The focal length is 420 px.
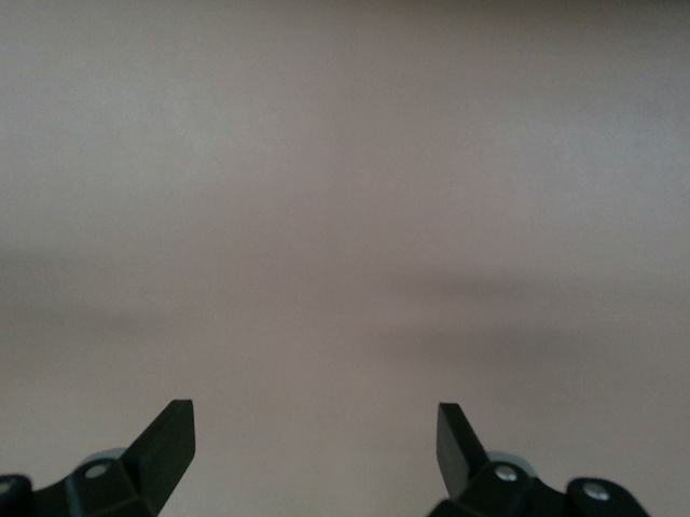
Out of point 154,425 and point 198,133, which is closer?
point 154,425

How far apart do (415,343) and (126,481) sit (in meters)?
0.488

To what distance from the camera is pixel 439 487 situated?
0.610 meters

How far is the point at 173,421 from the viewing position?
132 millimetres

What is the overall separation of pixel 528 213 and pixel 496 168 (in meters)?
0.074

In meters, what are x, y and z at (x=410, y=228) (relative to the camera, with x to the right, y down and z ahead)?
(0.081, -0.040, 0.540)

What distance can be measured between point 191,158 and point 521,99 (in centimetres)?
41.6

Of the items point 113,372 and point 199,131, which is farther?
point 113,372

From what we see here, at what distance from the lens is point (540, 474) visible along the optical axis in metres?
0.608

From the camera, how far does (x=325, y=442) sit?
23.34 inches

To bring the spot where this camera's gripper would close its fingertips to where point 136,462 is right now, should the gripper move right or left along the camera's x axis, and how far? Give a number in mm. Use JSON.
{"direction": "left", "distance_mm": 47}

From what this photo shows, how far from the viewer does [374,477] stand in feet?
1.983

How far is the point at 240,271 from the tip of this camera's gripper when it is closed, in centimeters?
40.5

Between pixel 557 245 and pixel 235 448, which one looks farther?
pixel 235 448

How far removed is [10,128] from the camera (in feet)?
1.665

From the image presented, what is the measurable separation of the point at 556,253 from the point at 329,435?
0.400 metres

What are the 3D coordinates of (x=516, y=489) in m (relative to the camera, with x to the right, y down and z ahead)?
(0.040, 0.055, 0.098)

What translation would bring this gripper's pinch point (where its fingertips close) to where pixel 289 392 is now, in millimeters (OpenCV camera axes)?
(-70, 124, 414)

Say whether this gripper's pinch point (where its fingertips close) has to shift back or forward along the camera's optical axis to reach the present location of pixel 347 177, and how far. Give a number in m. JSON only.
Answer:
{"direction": "forward", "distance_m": 0.362}

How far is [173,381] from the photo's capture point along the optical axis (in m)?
0.571

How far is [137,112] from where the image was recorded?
1.663 ft

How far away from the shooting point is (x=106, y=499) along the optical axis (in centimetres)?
9.6

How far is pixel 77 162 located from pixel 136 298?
0.186 meters

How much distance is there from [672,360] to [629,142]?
0.311 metres

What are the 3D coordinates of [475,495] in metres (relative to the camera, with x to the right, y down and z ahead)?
(0.030, 0.055, 0.097)
